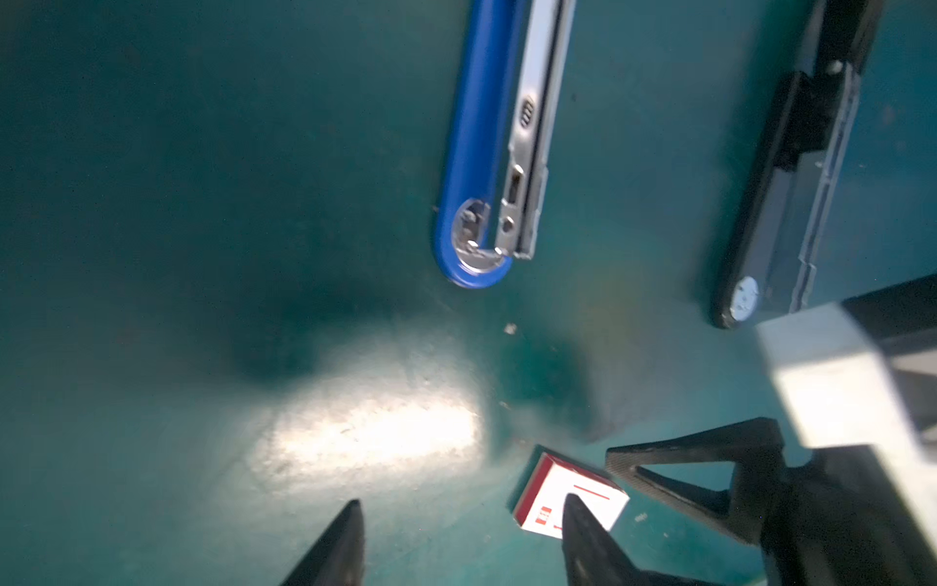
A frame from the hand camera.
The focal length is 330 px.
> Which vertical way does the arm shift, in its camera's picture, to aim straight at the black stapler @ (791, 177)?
up
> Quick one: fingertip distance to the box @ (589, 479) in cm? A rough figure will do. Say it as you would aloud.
fourteen centimetres
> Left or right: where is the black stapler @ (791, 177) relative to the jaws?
right
